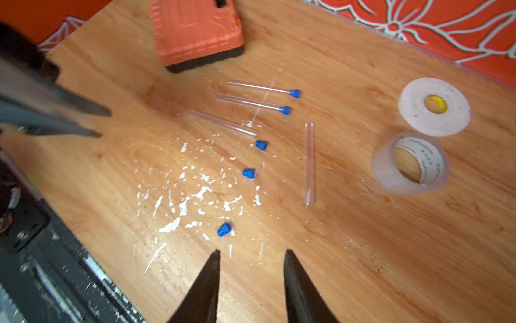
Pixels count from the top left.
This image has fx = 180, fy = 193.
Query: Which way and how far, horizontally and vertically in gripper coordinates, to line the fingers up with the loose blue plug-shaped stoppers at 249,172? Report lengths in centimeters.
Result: left by 0.8 cm / down by 8.3 cm
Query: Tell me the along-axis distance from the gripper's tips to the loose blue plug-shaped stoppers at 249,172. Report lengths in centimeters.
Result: around 22.1 cm
